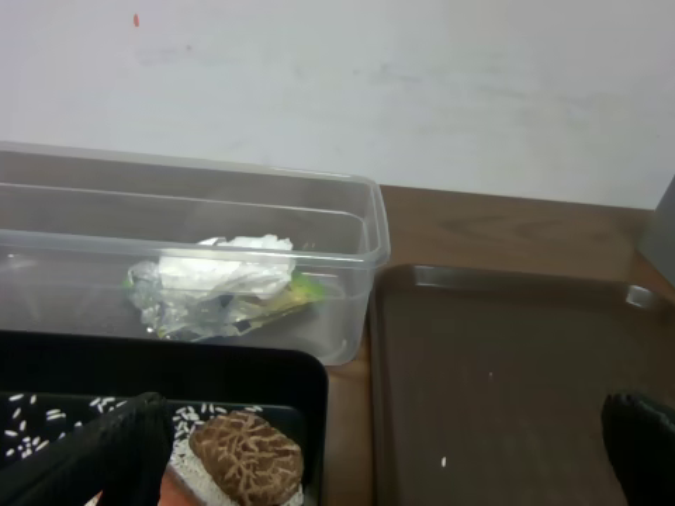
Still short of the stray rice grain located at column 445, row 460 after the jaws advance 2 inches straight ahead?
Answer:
Yes.
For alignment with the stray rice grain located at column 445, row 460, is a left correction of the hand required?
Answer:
No.
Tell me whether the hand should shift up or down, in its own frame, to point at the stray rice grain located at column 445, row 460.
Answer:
Down.
